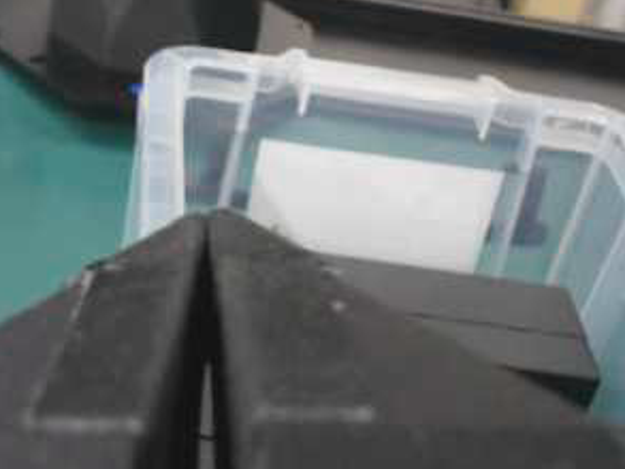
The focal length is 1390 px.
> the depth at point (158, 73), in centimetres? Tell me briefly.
Somewhere near 51.0cm.
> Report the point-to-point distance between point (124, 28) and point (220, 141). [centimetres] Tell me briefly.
I get 29.5cm.
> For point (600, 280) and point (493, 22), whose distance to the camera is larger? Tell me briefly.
Point (493, 22), I'd say.
